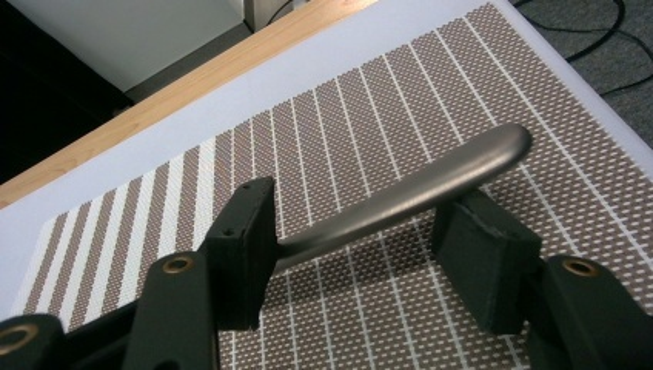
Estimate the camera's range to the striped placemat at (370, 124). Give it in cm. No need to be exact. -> 15 cm
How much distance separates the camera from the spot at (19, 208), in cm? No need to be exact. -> 27 cm
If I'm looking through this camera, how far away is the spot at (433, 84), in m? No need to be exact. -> 0.14 m
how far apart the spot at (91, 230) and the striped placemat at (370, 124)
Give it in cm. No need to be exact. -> 18 cm
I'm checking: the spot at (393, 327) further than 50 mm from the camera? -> Yes
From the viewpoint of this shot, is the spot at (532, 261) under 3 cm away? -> No
